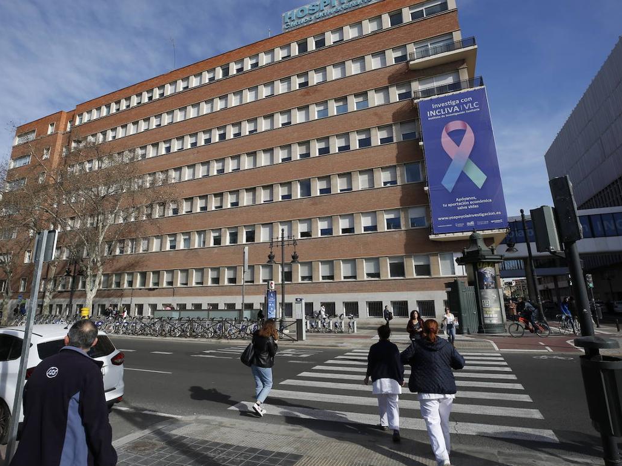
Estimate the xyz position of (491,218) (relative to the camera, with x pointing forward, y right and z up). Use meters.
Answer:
(27.51, 12.54, 1.04)

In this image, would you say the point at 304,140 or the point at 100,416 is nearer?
the point at 100,416

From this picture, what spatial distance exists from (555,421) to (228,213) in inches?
1271

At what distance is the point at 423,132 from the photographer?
30.1m

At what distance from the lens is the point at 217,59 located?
42.4 metres

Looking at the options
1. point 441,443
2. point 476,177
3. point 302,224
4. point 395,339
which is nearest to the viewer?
point 441,443

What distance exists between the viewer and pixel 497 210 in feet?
89.8

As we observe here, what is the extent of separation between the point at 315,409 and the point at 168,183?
34.6 metres

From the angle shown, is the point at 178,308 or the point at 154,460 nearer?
the point at 154,460

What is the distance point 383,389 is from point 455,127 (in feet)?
87.8

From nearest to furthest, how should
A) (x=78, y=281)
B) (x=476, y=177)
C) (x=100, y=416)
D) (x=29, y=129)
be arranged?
(x=100, y=416) → (x=476, y=177) → (x=78, y=281) → (x=29, y=129)

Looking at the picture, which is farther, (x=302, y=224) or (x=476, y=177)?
(x=302, y=224)

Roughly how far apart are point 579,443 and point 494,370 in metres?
5.32

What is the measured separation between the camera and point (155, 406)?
326 inches

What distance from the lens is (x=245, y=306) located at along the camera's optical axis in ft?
110

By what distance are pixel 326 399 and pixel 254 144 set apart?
31.7 meters

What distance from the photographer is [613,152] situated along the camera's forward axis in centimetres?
6214

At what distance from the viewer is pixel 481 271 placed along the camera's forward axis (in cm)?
2115

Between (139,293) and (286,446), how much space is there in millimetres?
36220

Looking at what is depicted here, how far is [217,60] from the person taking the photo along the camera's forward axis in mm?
42354

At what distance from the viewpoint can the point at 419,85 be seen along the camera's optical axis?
32286 millimetres

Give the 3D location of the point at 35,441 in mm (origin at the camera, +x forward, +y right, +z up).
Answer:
(3730, -2698, -2041)

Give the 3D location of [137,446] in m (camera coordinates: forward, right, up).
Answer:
(6.05, -2.73, -3.36)
